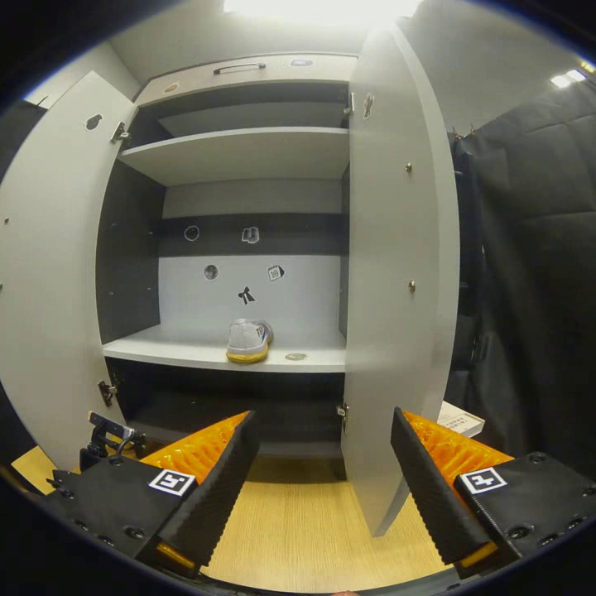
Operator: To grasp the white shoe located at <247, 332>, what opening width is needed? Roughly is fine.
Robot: I'd estimate 6 centimetres.
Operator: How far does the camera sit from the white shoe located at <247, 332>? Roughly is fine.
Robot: Approximately 39 centimetres.
